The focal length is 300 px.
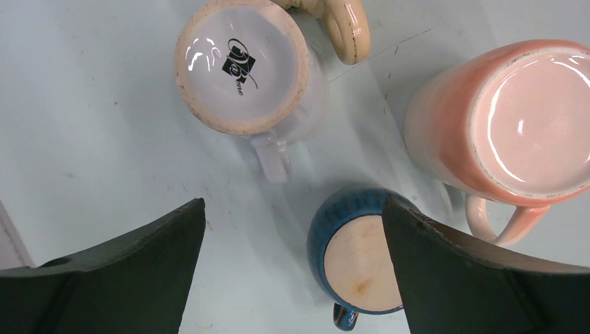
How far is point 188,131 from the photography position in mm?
246

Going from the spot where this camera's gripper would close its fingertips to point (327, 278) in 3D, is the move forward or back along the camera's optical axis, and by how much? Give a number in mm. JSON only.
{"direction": "forward", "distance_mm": 37}

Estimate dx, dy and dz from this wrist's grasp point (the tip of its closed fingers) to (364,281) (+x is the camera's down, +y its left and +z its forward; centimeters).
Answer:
(5.1, -4.3, 3.5)

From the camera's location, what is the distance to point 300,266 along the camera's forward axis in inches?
9.96

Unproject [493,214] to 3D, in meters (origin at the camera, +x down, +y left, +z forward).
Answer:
(0.037, -0.154, 0.233)

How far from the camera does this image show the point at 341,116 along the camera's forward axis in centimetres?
23.4

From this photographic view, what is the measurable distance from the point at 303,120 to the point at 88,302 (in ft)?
0.492

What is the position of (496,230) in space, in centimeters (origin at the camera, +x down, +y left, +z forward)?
(5.0, -15.7, 23.4)

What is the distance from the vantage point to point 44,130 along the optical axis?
10.12 inches

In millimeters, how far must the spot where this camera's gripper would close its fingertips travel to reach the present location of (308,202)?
97

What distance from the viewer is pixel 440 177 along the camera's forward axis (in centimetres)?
19.8

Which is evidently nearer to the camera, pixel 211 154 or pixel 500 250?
pixel 500 250

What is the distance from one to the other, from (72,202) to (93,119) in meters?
0.077

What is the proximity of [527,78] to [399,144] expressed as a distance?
10.1cm

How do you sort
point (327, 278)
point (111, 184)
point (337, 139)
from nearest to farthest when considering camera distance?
point (327, 278) → point (337, 139) → point (111, 184)

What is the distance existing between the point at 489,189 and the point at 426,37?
0.422 feet

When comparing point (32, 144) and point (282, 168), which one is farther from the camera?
point (32, 144)

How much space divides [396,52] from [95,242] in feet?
0.988

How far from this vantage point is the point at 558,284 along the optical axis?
51mm

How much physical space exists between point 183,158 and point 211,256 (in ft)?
0.286

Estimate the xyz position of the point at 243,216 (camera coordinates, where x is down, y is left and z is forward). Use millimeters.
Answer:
(41, 45, 251)

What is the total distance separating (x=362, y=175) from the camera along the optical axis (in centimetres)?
23.9

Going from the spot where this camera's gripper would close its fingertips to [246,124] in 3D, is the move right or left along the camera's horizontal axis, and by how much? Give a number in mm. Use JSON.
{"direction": "left", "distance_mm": 23}

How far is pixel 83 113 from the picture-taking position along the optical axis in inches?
9.93

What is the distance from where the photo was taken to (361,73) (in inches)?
8.99

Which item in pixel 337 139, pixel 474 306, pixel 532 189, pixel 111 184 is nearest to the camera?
pixel 474 306

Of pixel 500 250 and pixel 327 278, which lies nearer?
pixel 500 250
